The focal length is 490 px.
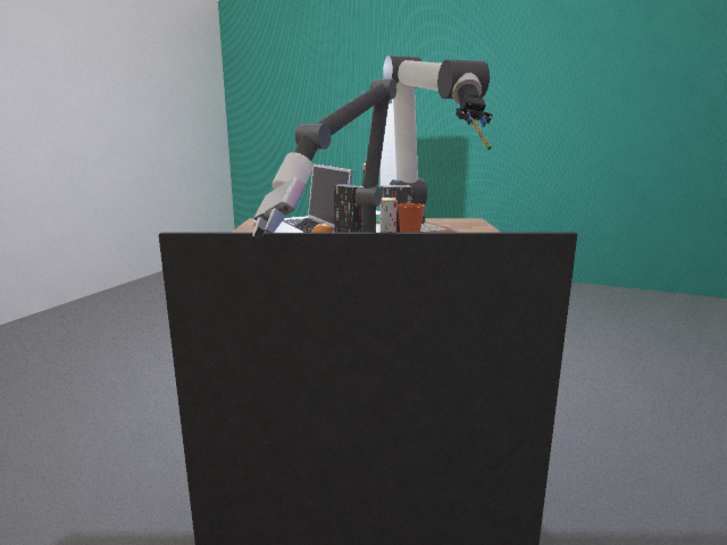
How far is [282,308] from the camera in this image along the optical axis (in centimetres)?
117.4

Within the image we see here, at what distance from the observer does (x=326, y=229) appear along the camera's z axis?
150.2cm

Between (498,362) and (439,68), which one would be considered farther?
(439,68)

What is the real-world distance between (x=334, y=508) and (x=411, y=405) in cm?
37.6

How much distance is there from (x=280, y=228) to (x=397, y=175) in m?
0.49

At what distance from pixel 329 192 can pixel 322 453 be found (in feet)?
2.96

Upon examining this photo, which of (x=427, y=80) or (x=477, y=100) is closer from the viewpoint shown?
(x=477, y=100)

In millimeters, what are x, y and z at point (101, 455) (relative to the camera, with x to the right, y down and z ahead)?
(-1047, 734, 1948)

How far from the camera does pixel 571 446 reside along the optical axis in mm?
2005

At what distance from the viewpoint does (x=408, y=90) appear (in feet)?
5.85

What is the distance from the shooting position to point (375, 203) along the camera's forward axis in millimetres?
1326

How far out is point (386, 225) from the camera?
1.54 m

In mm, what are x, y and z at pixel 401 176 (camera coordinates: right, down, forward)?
(142, -358, 1819)

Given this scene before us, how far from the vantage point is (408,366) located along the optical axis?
1217mm

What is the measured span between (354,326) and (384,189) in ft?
1.89

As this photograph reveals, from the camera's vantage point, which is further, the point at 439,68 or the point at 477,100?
the point at 439,68

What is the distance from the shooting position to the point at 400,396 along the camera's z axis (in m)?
1.24
